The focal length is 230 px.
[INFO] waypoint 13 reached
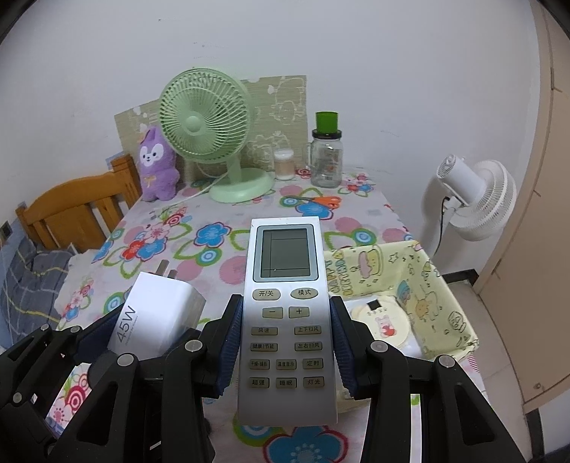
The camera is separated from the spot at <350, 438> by 159 mm.
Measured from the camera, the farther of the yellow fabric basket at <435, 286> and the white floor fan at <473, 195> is the white floor fan.
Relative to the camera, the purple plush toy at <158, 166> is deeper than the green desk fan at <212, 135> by 141 mm.
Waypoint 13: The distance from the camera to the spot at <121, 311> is 108 mm.
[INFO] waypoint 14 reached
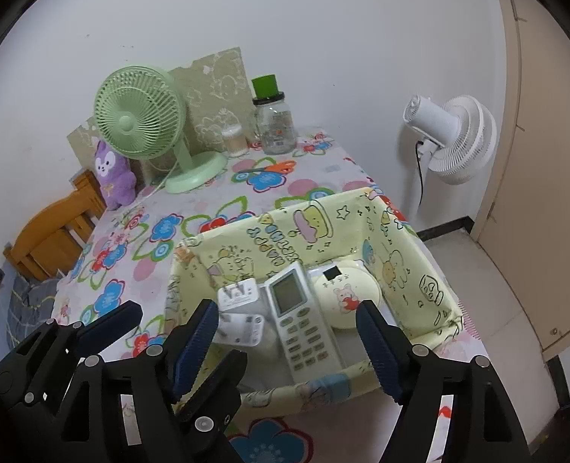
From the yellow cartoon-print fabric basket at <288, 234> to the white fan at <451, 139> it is 579 mm.
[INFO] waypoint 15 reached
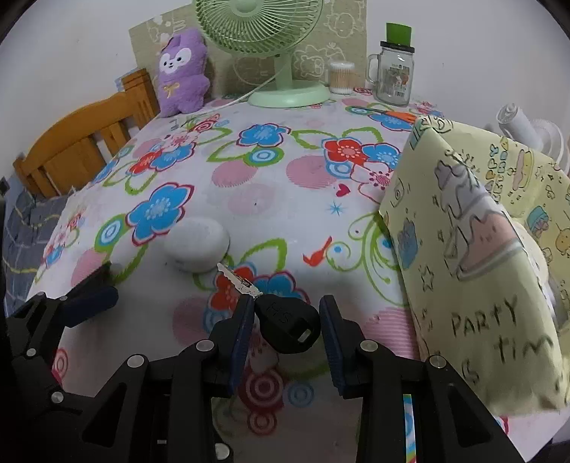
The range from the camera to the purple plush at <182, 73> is 384 mm.
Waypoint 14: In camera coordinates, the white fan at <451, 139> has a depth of 480 mm.
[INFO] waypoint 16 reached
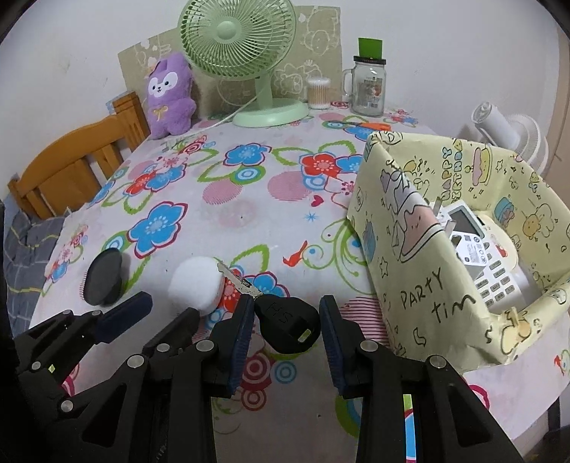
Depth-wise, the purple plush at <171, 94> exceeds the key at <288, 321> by 314 mm.
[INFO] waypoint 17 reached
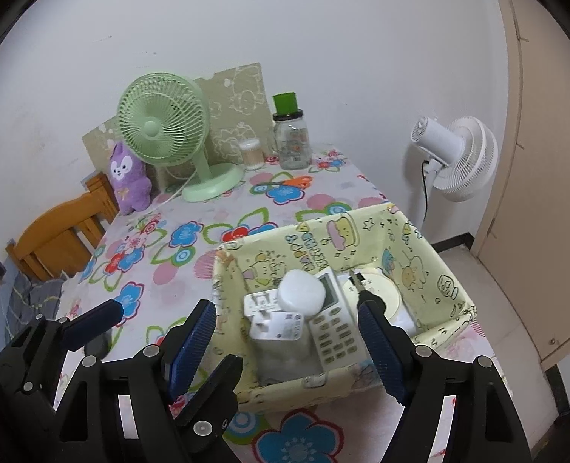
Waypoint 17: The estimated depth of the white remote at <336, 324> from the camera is 205 mm.
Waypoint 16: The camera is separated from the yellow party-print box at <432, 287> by 83 mm.
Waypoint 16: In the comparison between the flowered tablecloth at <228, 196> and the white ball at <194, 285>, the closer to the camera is the white ball.
